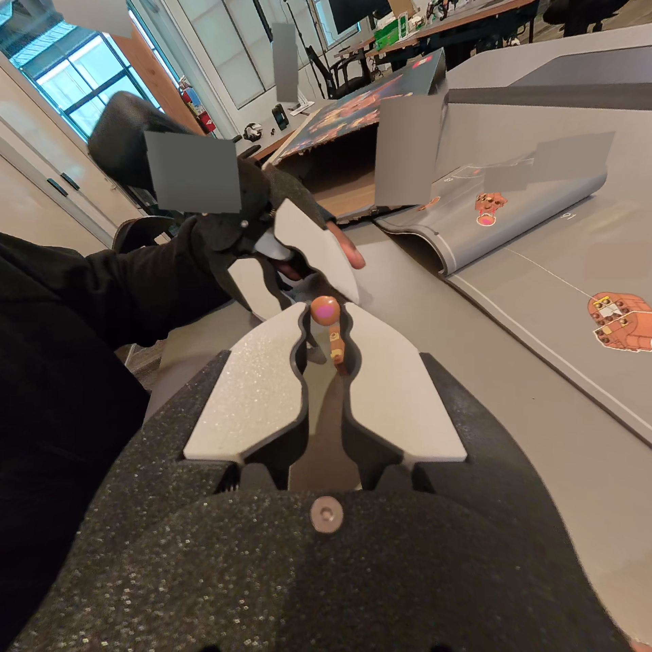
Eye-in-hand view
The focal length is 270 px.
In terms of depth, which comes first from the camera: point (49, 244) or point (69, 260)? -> point (69, 260)
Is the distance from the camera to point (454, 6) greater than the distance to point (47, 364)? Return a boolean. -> true
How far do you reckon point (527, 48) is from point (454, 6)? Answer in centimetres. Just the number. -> 277
